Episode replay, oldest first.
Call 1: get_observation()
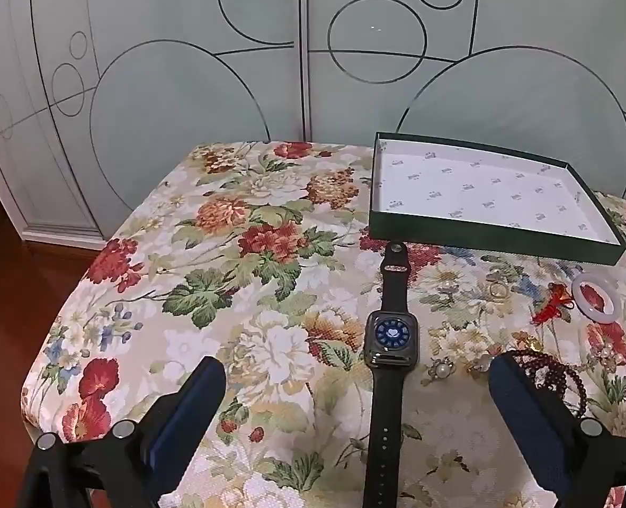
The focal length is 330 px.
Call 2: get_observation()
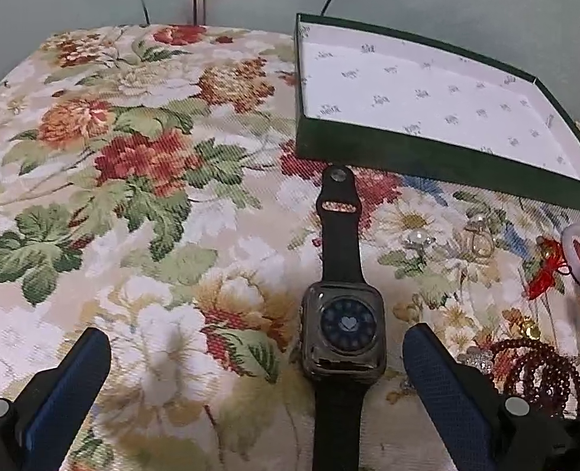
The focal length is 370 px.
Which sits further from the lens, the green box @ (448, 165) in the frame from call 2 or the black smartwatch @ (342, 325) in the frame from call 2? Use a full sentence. In terms of distance to the camera, between the black smartwatch @ (342, 325) in the frame from call 2 and the green box @ (448, 165) in the frame from call 2 the larger belongs to the green box.
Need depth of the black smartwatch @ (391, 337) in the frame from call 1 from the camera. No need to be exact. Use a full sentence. The depth at the black smartwatch @ (391, 337) in the frame from call 1 is 23 cm.
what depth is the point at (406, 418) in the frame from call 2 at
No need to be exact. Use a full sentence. From where the picture was taken, the point at (406, 418) in the frame from call 2 is about 15 cm away.
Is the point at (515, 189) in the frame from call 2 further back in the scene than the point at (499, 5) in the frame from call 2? Nope.
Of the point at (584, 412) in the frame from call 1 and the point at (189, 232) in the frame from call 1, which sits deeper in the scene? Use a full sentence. Of the point at (584, 412) in the frame from call 1 and the point at (189, 232) in the frame from call 1, the camera is farther from the point at (189, 232) in the frame from call 1.
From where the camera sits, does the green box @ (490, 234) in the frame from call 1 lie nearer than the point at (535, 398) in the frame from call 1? Nope.
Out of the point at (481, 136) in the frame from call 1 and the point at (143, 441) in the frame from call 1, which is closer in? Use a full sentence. Comparing how far the point at (481, 136) in the frame from call 1 and the point at (143, 441) in the frame from call 1 are from the camera, the nearer is the point at (143, 441) in the frame from call 1.
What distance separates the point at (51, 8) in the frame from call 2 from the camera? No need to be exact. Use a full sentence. The distance between the lens and the point at (51, 8) in the frame from call 2 is 36 cm.
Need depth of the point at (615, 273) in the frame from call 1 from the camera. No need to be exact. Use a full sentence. The range from the camera to the point at (615, 273) in the frame from call 1 is 27 cm.
